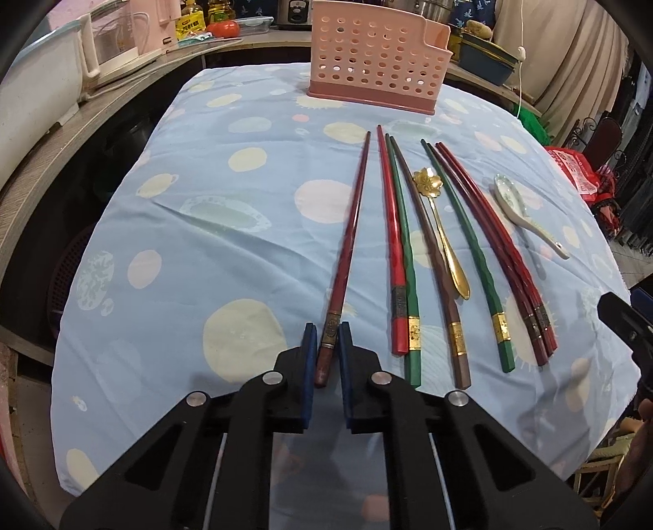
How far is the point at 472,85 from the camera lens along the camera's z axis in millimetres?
556

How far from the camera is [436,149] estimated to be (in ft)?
0.768

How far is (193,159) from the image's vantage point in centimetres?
19.7

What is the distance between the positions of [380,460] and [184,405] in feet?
0.307

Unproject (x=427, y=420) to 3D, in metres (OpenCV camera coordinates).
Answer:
(0.032, 0.049, 0.063)

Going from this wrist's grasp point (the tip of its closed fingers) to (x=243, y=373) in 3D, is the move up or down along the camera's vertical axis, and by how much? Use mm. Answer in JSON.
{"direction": "down", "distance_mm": 20}

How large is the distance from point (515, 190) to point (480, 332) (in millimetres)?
171

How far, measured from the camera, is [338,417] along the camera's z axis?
0.105 m

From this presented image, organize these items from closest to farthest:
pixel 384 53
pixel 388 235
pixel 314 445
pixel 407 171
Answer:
pixel 314 445
pixel 388 235
pixel 407 171
pixel 384 53

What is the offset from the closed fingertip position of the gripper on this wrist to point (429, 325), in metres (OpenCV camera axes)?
(0.059, 0.000, 0.002)

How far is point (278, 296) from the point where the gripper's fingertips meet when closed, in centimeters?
3.2

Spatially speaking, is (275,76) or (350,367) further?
(275,76)

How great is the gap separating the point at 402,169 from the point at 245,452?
0.224m

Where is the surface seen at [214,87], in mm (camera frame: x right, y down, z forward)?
(-184, -291, 306)

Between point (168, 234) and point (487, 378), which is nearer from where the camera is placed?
point (487, 378)

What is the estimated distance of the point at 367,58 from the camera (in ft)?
0.757

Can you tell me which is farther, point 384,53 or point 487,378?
point 384,53

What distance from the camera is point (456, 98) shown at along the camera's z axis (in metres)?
0.364

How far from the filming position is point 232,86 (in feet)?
1.003

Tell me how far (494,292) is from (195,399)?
0.575 feet

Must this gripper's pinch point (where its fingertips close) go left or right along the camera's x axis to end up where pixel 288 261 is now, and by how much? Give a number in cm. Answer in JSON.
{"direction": "left", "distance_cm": 2.2}

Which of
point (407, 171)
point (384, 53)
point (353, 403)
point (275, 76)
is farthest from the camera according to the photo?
point (275, 76)

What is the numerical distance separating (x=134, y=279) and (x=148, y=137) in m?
0.486

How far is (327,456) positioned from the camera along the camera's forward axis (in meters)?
0.094

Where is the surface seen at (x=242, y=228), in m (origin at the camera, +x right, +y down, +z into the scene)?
(-0.055, -0.024, 0.157)

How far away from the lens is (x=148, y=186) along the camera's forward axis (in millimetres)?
177

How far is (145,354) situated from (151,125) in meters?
0.566
